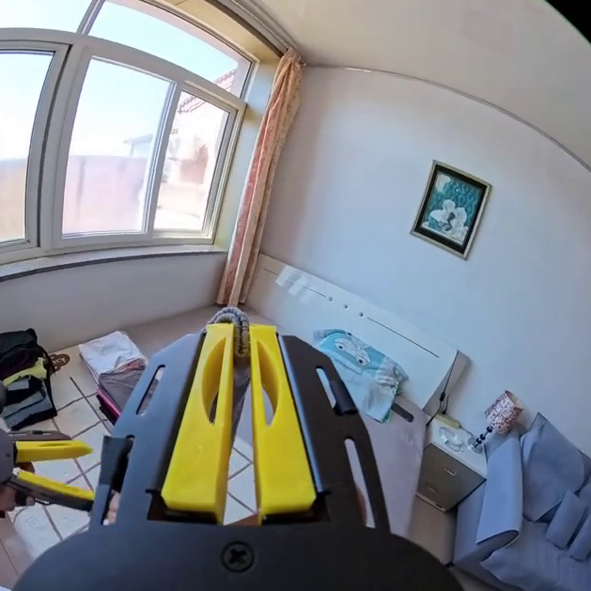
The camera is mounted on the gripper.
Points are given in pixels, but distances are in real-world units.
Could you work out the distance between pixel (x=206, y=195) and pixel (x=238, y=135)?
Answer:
0.58 metres
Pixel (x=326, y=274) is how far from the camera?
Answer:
2.17 metres
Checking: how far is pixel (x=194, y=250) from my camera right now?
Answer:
1.83 metres
